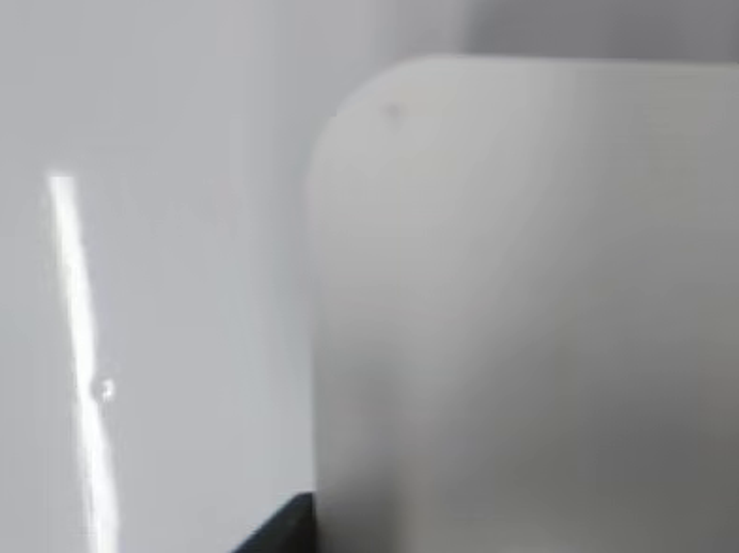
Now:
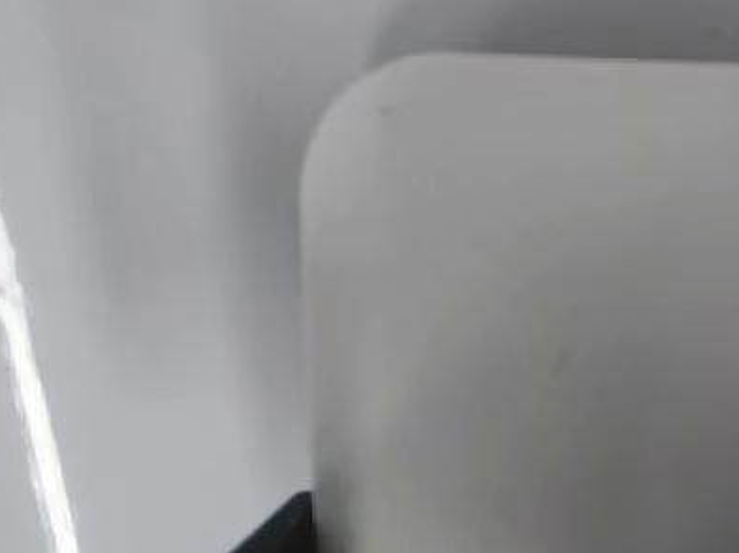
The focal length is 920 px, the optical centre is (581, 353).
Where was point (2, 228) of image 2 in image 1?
out of view
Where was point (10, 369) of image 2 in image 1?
out of view
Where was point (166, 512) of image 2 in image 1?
out of view
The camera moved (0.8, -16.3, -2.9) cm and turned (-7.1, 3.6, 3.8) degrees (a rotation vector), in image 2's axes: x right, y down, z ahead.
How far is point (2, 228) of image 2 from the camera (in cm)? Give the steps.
In image 1: out of view, so can't triangulate
Estimated depth: about 13.5 cm
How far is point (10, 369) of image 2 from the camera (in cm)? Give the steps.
In image 1: out of view, so can't triangulate
Estimated depth: about 14.2 cm
